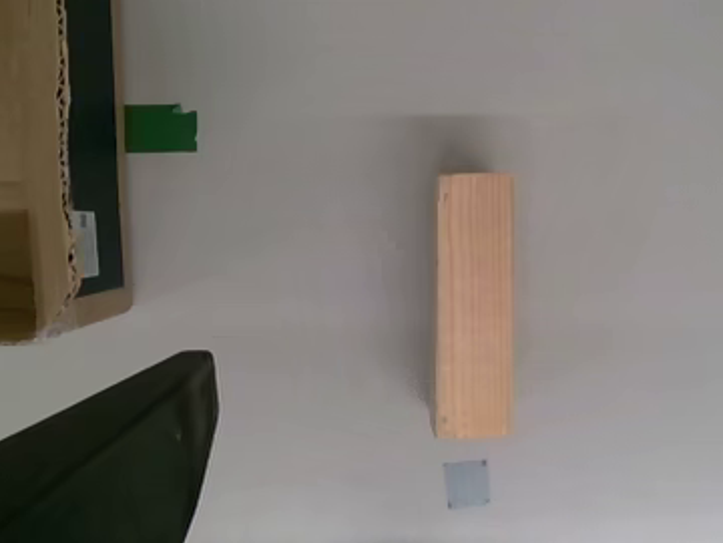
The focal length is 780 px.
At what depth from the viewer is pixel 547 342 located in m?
0.424

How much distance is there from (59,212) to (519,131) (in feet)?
0.777

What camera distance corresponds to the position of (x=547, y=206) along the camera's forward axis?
418 mm

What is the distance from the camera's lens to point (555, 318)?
42.2 centimetres

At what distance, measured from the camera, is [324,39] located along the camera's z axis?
0.418 m

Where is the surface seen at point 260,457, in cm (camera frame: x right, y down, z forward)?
(-5.5, 10.2, 43.6)

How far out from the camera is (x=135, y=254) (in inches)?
17.01

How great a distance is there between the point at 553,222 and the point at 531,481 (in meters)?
0.144

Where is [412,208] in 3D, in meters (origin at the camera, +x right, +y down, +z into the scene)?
(0.028, -0.034, 0.423)

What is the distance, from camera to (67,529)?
73 mm

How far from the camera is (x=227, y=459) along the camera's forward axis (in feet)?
1.432

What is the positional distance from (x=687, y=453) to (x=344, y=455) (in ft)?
0.625

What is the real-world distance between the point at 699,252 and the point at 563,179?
0.281ft

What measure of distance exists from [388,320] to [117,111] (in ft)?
0.590

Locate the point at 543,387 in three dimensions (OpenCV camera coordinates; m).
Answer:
(0.101, 0.064, 0.425)

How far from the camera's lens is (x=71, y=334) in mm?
436

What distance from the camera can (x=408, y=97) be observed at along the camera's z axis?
41.8cm
